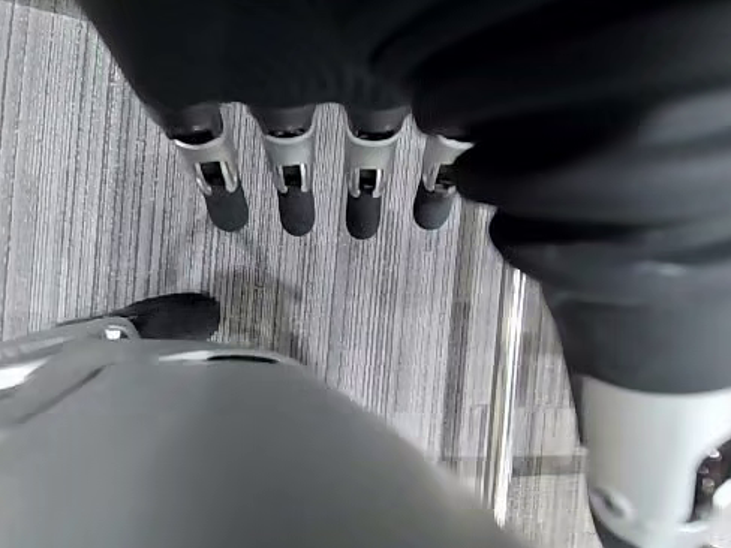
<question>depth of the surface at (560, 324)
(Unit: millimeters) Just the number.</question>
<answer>66</answer>
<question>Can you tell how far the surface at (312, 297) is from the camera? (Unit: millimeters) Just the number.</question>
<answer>597</answer>
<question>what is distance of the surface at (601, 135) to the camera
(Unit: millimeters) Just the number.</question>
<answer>49</answer>
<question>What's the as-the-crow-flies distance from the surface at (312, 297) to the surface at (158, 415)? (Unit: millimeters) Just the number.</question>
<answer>482</answer>
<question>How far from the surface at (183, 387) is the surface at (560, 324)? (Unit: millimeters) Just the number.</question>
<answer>106</answer>
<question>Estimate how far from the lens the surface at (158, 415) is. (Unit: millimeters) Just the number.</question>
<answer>116</answer>
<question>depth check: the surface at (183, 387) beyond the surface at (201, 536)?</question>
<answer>yes</answer>
